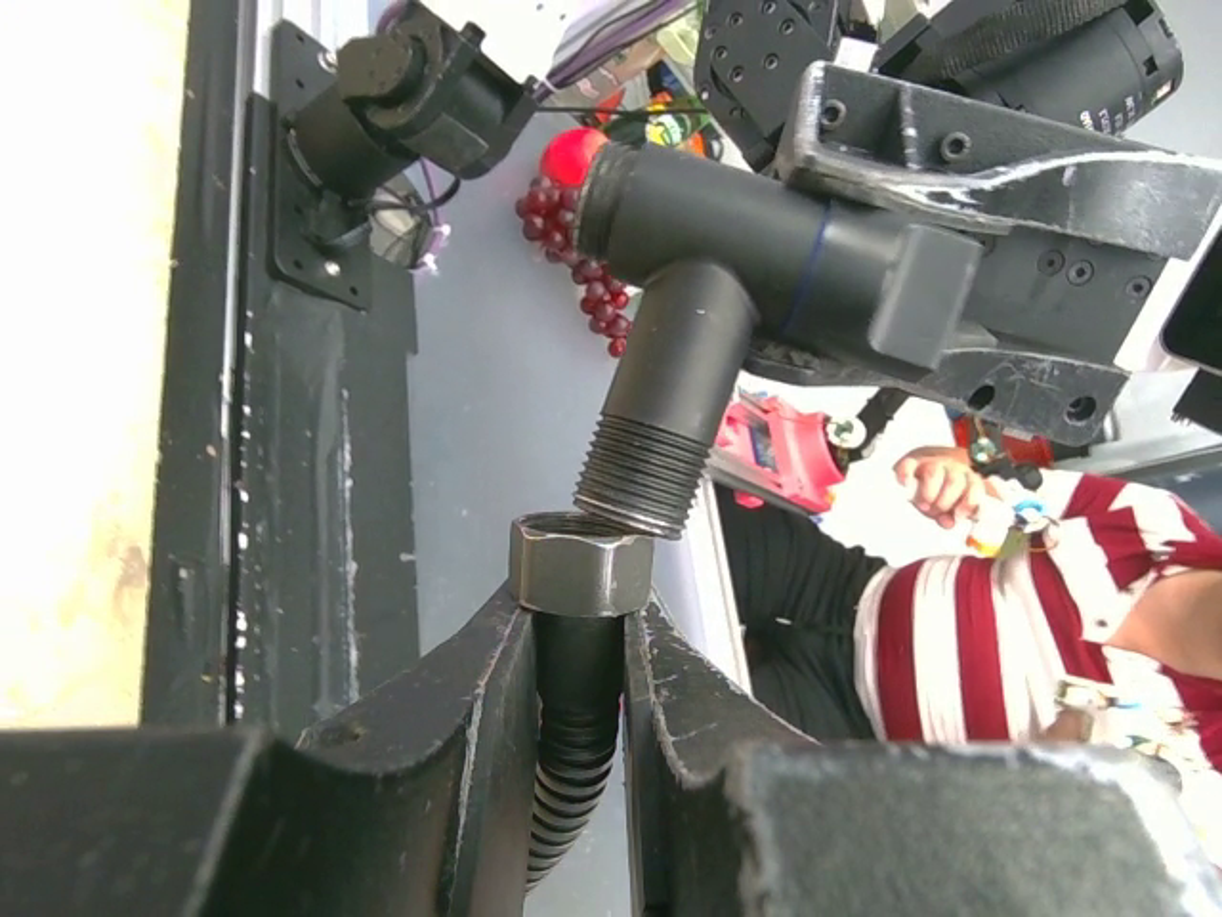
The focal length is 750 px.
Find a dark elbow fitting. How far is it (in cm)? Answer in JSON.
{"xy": [673, 386], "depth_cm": 11.8}
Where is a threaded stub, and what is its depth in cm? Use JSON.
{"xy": [642, 469], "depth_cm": 11.8}
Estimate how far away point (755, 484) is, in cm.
95.9
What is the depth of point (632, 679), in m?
0.09
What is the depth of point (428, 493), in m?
0.48
